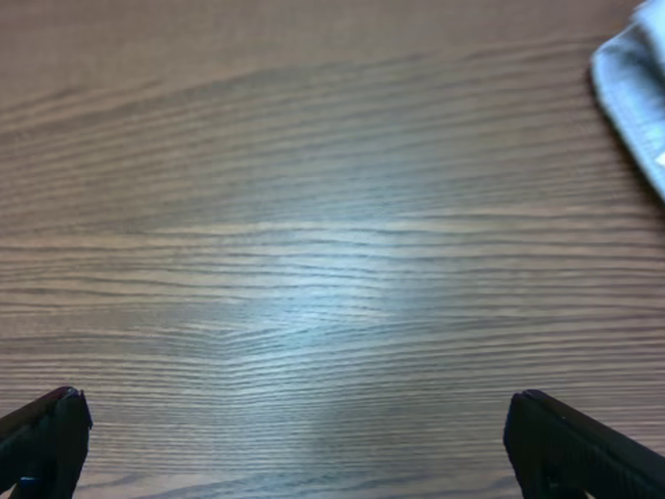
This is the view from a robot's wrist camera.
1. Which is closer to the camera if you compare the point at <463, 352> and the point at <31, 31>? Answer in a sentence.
In this photo, of the point at <463, 352> and the point at <31, 31>, the one closer to the camera is the point at <463, 352>.
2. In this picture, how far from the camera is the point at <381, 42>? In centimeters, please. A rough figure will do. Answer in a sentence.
Measured from the camera, the point at <381, 42> is 33 centimeters away.
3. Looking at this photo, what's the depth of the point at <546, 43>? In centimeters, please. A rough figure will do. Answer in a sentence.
The z-distance from the camera to the point at <546, 43> is 33 centimeters.
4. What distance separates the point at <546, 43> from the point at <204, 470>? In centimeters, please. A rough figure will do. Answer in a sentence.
The direct distance between the point at <546, 43> and the point at <204, 470> works out to 37 centimeters.
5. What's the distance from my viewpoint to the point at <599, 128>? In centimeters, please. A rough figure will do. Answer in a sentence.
The range from the camera to the point at <599, 128> is 32 centimeters.
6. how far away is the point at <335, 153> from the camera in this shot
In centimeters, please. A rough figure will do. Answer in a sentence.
Relative to the camera, the point at <335, 153> sits at a depth of 32 centimeters.
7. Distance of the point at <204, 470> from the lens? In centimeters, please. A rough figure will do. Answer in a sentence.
As far as I can tell, the point at <204, 470> is 28 centimeters from the camera.
